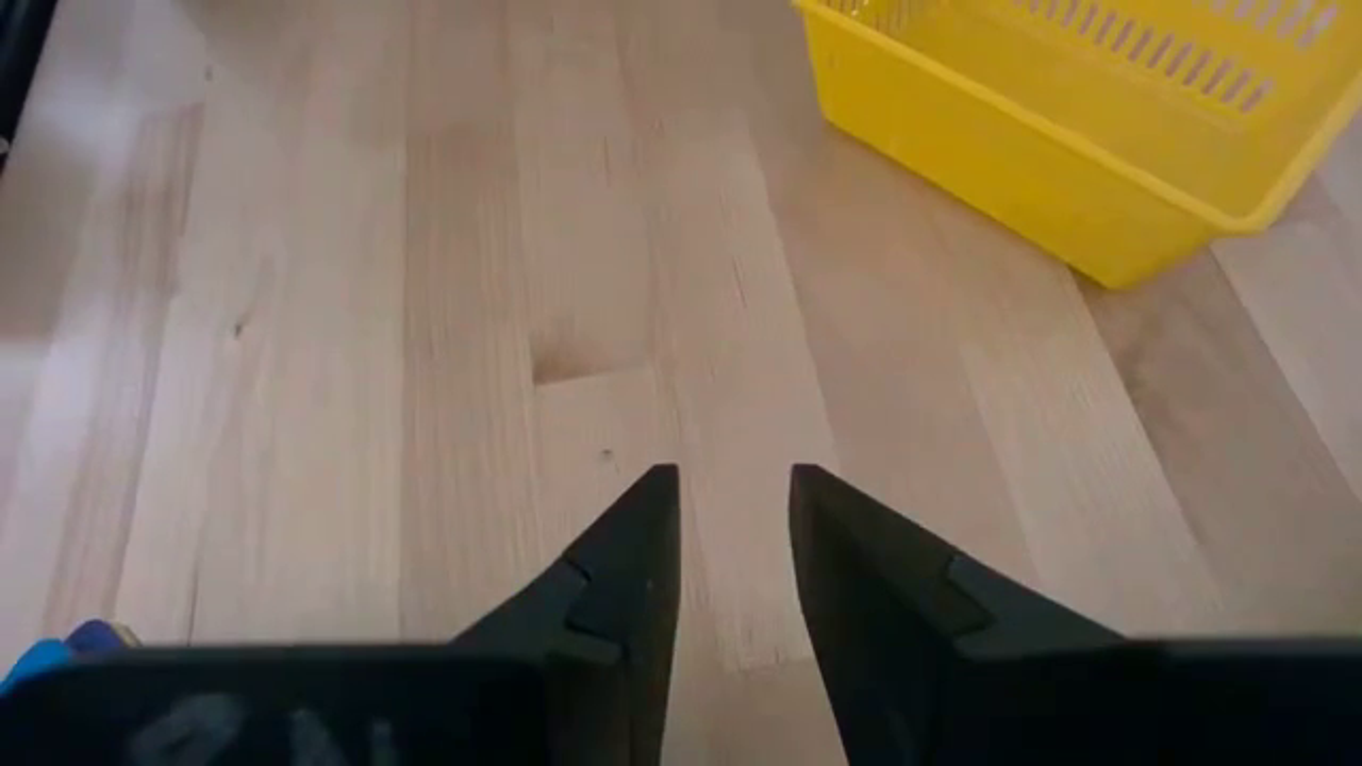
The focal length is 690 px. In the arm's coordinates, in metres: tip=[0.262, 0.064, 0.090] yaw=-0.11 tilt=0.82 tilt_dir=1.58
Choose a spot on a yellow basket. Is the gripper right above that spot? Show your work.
Yellow basket: at (1128, 120)
Going straight down, the gripper lands at: (765, 597)
Offset right in the picture ≈ 0.144 m
Offset up in the picture ≈ 0.171 m
Picture right, in the arm's axes = (cos(yaw), sin(yaw)) = (cos(-0.11), sin(-0.11)) = (0.994, -0.110)
Picture up, in the arm's axes = (-sin(yaw), cos(yaw)) = (0.110, 0.994)
Move = offset right × picture right + offset up × picture up = 0.144 × (0.994, -0.110) + 0.171 × (0.110, 0.994) = (0.162, 0.154) m
Goal = tip + move = (0.262, 0.064) + (0.162, 0.154) = (0.424, 0.218) m
Distance to move = √(0.162² + 0.154²) = 0.224 m
Lined up (within 0.02 m)? 0.224 ≥ 0.02, so no
